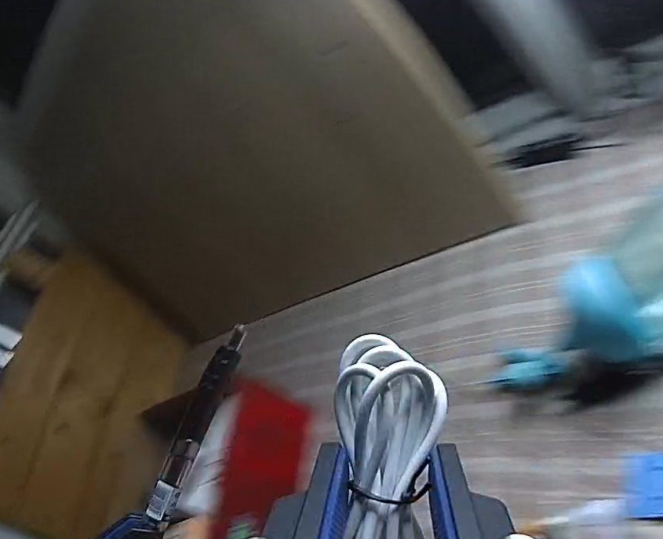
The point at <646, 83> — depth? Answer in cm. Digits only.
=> 36
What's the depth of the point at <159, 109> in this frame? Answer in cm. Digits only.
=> 46
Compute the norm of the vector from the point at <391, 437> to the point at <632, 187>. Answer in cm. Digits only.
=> 32
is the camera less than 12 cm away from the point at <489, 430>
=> nope
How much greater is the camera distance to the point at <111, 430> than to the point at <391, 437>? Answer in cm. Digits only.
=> 55
